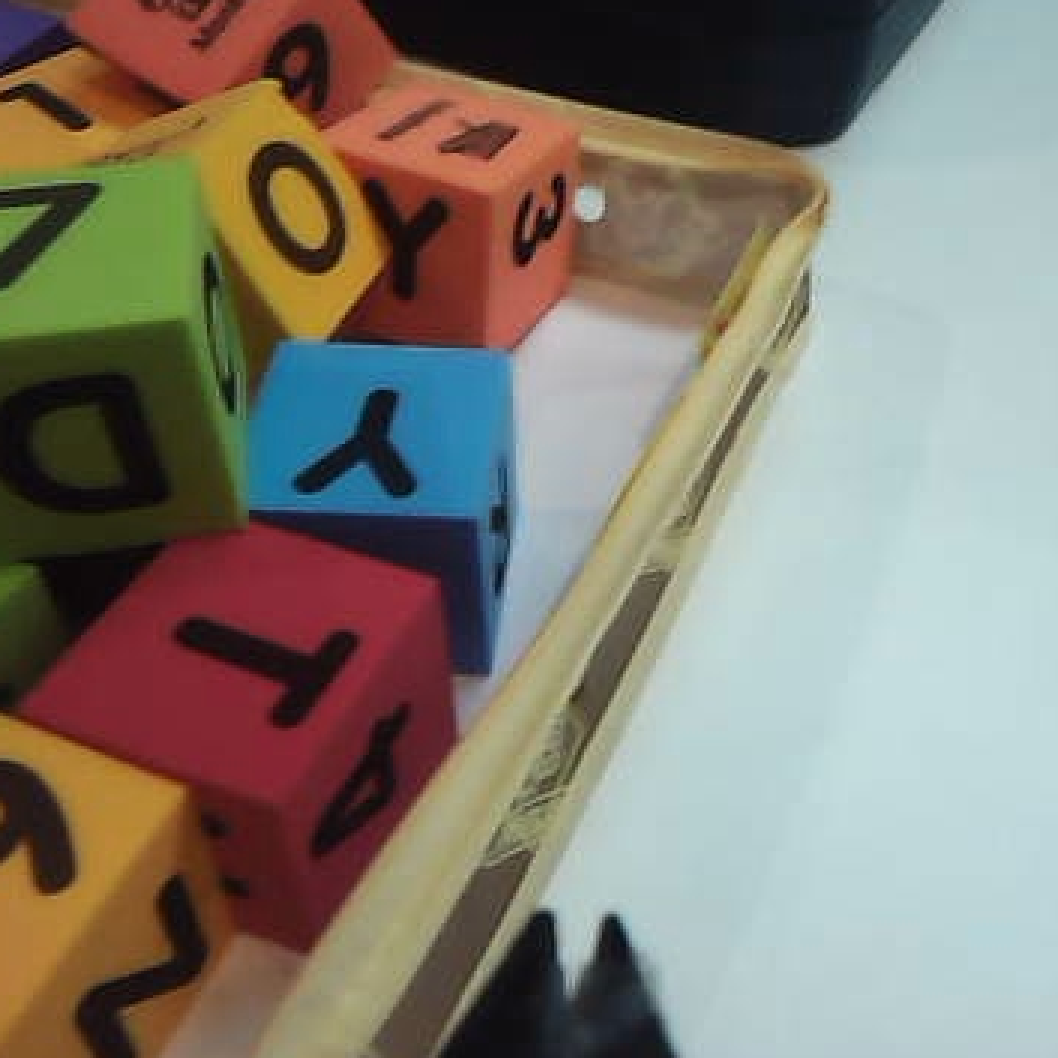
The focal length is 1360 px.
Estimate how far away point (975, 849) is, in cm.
27.3
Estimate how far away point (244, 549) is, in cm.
25.0
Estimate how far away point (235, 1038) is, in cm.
23.9
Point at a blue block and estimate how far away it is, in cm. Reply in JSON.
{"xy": [376, 442], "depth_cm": 27.3}
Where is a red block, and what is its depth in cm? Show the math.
Position in the image: (265, 672)
Opposite edges: (196, 790), (408, 569)
Size in the image = √((408 - 196)² + (790 - 569)²) = 306 px
Physical size ≈ 5.2 cm
Distance = focal length · physical size / size in the image = 1360 · 5.2 / 306 = 23.1 cm
